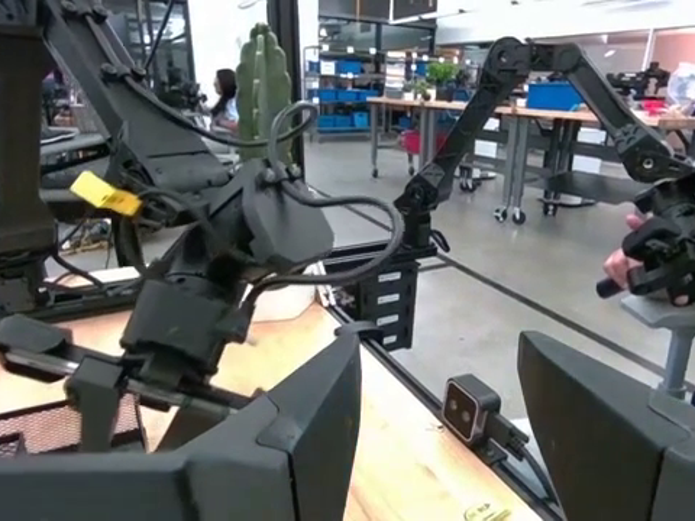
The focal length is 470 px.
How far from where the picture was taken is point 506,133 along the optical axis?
4.333m

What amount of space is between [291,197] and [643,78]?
167.01 inches

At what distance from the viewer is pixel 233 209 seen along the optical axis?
0.305 meters

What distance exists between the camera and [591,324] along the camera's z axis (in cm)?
233.4

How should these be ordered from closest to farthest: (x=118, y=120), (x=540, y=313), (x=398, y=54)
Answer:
(x=118, y=120) < (x=540, y=313) < (x=398, y=54)

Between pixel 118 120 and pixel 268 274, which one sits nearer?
pixel 268 274

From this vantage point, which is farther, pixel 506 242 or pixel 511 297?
pixel 506 242

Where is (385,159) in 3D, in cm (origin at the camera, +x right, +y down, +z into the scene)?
(50.2, -128.7, 600.4)

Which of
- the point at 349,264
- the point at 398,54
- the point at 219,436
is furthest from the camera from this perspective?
the point at 398,54

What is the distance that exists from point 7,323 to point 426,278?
2.757 meters

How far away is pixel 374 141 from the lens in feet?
18.551

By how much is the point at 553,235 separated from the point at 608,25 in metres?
2.510

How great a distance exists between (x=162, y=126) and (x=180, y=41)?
15.763ft

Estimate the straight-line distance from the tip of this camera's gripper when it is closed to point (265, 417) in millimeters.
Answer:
51

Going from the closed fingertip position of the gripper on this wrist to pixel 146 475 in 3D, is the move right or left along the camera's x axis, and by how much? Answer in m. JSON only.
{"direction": "left", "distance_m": 0.036}

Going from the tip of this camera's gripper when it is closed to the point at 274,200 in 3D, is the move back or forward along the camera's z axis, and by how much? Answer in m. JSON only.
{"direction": "forward", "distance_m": 0.193}

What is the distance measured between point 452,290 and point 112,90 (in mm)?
2555

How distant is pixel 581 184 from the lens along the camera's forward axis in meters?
3.757

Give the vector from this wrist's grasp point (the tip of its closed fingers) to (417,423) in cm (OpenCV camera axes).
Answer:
(4.6, 13.4, 33.0)

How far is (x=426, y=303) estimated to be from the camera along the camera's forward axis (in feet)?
8.537

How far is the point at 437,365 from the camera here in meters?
2.007

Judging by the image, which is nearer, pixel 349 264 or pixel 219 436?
pixel 219 436

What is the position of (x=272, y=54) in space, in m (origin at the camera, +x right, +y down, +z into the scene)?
(-0.088, -0.247, 0.574)

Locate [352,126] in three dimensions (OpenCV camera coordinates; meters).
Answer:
(0.075, -1.661, 5.855)

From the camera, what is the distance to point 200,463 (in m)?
0.039

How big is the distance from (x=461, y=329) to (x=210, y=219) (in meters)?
2.126

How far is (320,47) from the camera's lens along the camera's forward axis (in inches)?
214.39
